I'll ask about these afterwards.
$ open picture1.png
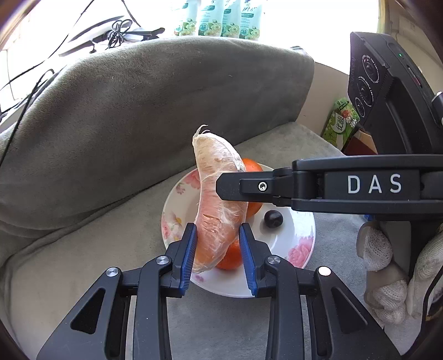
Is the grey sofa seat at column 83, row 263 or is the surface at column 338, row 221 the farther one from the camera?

the surface at column 338, row 221

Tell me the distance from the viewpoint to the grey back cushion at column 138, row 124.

163 mm

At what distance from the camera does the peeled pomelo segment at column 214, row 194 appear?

116 mm

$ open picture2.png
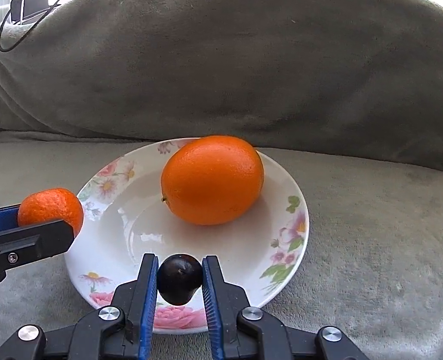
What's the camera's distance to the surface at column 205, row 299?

99 mm

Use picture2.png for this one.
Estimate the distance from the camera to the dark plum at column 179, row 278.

106 mm

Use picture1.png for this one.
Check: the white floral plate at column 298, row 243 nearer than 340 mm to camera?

yes

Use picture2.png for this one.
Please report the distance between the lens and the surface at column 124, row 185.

223 mm

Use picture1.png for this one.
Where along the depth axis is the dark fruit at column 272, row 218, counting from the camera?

194 mm

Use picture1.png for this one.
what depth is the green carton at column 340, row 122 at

557 mm

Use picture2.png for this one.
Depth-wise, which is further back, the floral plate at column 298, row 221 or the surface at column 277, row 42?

the surface at column 277, row 42

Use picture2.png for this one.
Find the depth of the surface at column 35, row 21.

216 mm

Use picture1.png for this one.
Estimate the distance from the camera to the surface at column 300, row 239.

174 mm

